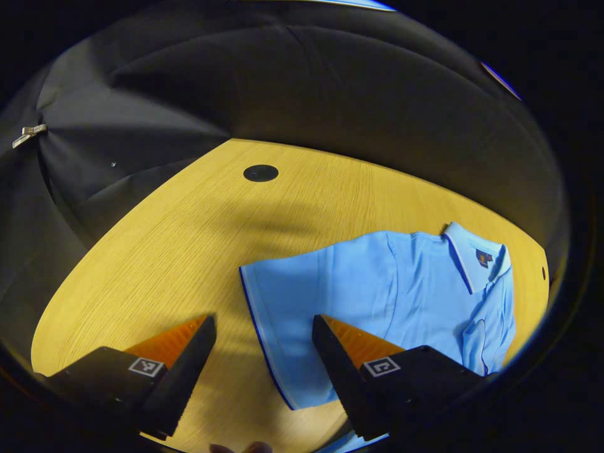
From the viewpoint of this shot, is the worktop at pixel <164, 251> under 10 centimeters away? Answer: No
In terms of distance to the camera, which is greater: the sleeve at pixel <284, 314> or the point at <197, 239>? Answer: That would be the point at <197, 239>.
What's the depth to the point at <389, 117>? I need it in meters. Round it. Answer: I'd say 0.26 meters.
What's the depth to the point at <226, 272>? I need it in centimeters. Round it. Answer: The depth is 18 centimeters.
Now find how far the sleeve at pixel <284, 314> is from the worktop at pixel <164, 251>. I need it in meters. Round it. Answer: Estimated: 0.15 meters.
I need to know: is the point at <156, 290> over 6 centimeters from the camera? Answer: Yes
